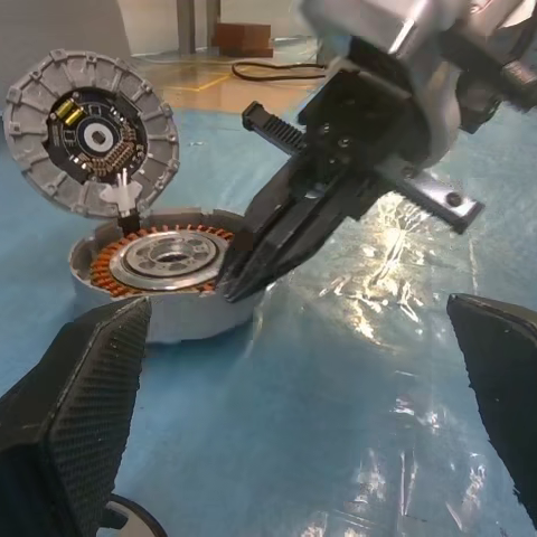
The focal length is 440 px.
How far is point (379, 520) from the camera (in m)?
0.14
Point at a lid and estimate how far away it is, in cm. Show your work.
Location: (92, 137)
Opposite edges: (38, 190), (146, 81)
Span in pixels = sqrt((146 - 38)^2 + (190 - 81)^2) = 153 px
True span: about 7.7 cm
Depth = focal length * true span / span in pixels = 440 * 7.7 / 153 = 22.1 cm
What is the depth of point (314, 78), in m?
0.76
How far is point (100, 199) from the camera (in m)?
0.23
